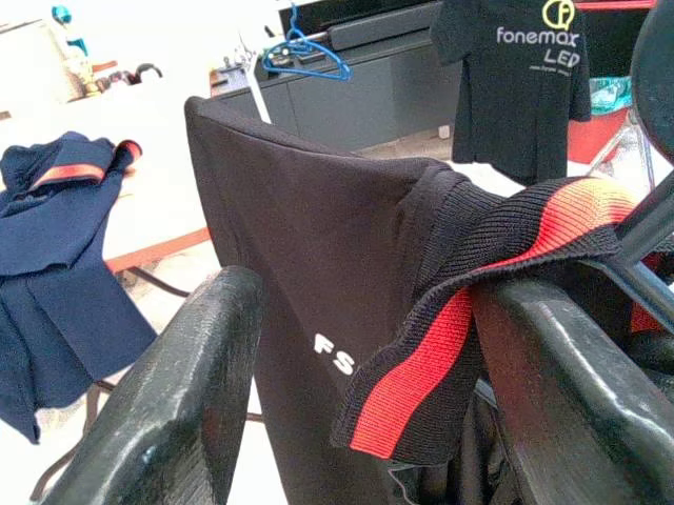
Query: What is the direct line distance between the red-striped collar near [421, 359] and the point at [532, 467] in cm?
Result: 3.6 cm
Query: closer one? the red-striped collar near [421, 359] / the point at [556, 63]
Result: The red-striped collar near [421, 359]
Query: Range to the point at [495, 300] in cm?
Result: 8.3 cm
